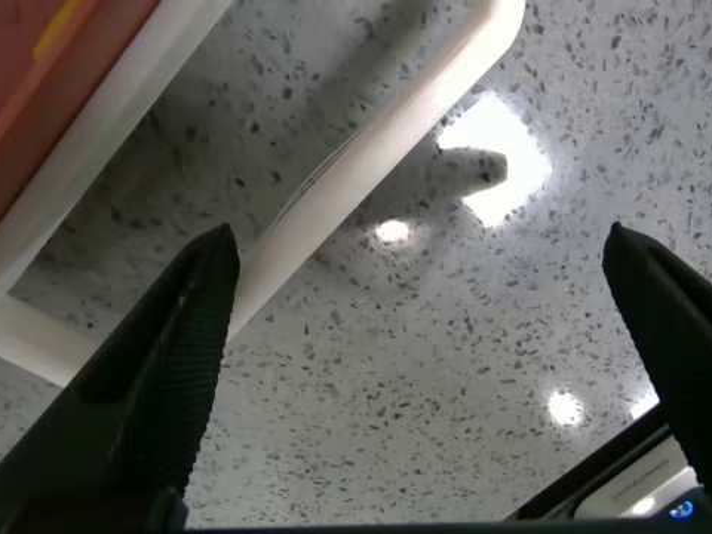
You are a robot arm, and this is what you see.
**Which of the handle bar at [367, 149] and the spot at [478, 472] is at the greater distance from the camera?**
My answer is the spot at [478, 472].

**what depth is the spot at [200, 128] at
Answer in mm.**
Close to 142 mm.

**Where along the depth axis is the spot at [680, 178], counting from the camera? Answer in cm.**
Approximately 16.0 cm.

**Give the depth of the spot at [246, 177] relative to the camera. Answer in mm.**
Somewhere near 149 mm.

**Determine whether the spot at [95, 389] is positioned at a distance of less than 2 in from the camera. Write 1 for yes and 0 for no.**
0

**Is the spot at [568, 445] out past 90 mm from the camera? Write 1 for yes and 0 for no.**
1

